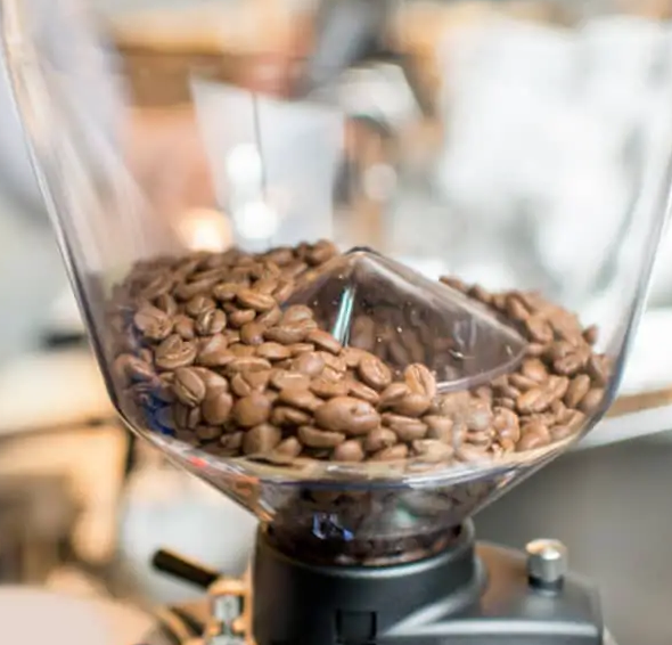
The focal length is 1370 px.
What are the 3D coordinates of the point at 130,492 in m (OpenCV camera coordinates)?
(-0.13, 0.11, 0.87)

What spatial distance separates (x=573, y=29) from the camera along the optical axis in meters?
0.67

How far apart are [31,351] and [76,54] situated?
0.77 meters

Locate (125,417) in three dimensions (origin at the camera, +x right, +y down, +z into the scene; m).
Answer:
(-0.08, 0.04, 0.51)

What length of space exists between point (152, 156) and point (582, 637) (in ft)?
0.91

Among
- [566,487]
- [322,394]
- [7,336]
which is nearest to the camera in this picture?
[322,394]

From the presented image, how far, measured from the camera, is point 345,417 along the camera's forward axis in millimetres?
428

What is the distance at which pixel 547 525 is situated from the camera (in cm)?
79

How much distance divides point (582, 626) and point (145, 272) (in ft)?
0.68

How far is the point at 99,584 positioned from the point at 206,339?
1.31ft

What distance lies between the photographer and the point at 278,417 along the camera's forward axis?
433 mm

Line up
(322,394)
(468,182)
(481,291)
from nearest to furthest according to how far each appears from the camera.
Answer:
(322,394), (481,291), (468,182)

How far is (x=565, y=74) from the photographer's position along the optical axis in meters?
0.69

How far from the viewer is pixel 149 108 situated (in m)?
0.59

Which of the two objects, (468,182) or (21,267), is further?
(21,267)

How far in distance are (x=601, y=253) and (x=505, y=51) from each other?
0.23 meters

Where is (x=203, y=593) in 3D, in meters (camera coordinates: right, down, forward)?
(-0.06, 0.13, 0.66)

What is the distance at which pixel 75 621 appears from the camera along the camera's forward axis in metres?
0.55

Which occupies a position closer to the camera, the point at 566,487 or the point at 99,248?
the point at 99,248

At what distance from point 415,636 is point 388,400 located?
0.09 m

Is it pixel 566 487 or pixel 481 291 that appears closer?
pixel 481 291

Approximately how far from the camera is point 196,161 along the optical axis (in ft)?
2.13

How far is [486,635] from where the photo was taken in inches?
18.5
